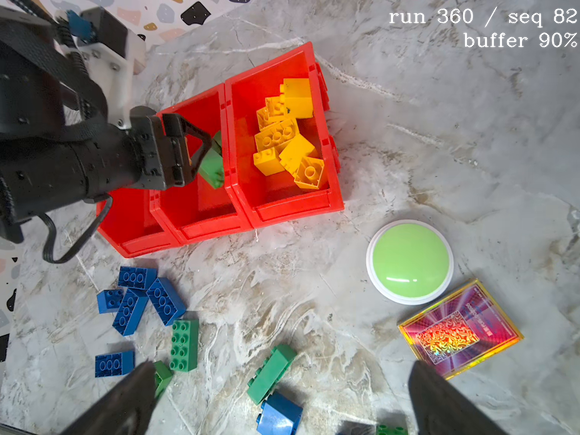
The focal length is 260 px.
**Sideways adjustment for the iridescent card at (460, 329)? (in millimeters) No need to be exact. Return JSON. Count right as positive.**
{"right_mm": 173}

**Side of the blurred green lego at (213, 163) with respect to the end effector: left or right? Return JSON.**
{"result": "left"}

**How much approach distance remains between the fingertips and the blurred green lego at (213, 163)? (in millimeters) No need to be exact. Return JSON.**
{"result_mm": 315}

